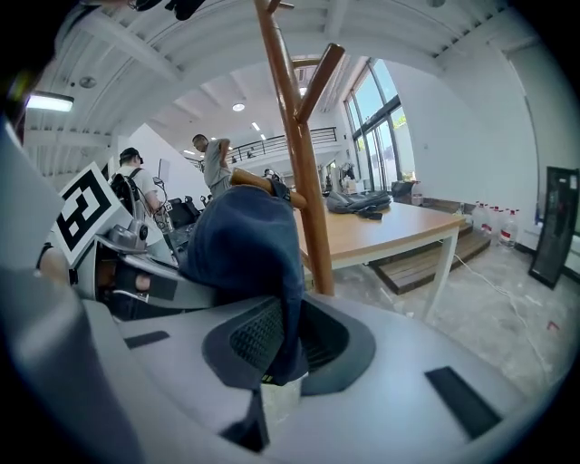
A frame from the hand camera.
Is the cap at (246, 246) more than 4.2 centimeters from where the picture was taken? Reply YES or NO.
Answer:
YES
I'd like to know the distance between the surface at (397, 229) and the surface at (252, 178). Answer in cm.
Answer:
54.5 centimeters
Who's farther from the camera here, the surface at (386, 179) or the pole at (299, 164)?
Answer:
the surface at (386, 179)
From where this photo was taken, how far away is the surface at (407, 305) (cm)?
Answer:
84.5 centimeters
